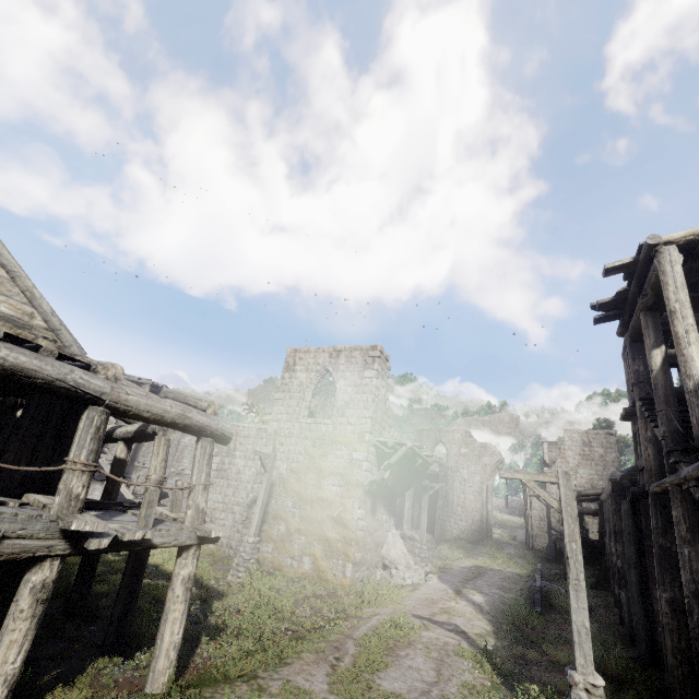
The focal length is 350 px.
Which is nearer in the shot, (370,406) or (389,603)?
(389,603)

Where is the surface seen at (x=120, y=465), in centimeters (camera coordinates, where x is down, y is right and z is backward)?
(348, -685, -1046)

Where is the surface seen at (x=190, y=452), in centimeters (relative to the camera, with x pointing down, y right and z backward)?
(782, -1204, -2647)

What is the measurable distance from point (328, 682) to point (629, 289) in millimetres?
12992

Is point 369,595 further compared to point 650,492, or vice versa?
point 369,595

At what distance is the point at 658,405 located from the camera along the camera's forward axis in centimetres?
921

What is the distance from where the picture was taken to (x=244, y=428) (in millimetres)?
21656

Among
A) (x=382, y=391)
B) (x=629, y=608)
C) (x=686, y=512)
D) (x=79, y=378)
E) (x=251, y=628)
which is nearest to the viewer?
(x=79, y=378)

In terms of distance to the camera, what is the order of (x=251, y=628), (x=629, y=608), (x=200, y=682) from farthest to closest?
(x=629, y=608), (x=251, y=628), (x=200, y=682)

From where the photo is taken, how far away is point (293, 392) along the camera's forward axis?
1981cm

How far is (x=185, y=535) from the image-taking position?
22.9 feet

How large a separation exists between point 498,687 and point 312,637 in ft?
15.0

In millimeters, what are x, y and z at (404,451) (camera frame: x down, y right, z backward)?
(4876, 2633, -16688)

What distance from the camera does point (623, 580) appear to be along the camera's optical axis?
13203 mm

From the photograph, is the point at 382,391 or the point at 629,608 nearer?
the point at 629,608

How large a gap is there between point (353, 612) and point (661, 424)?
35.0 ft

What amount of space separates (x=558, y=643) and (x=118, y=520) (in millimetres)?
13210

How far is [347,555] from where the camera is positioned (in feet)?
48.9

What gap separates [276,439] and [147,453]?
1336 cm

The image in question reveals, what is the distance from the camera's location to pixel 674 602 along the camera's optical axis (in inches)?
359

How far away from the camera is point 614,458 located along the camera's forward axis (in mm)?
31906

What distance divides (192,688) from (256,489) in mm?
11869

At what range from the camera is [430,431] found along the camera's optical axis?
40.1m
